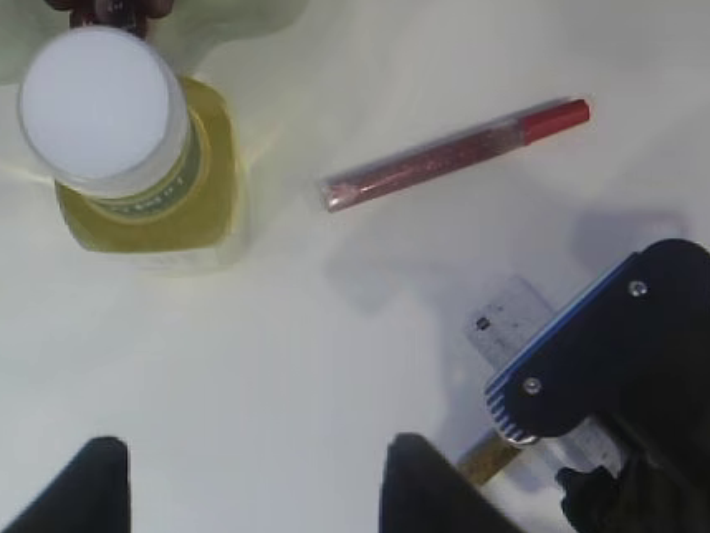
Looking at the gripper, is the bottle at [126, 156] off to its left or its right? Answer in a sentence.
In this image, the bottle at [126, 156] sits on the gripper's left.

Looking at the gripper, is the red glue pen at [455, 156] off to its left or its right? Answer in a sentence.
In this image, the red glue pen at [455, 156] sits on the gripper's right.

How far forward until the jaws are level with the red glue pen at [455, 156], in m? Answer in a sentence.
Moving straight along its axis, the tool tip reaches the level of the red glue pen at [455, 156] after 0.284 m.

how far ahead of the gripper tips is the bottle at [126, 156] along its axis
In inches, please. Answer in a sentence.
The forward offset of the bottle at [126, 156] from the gripper's fingertips along the gripper's pointing direction is 3.7 in.

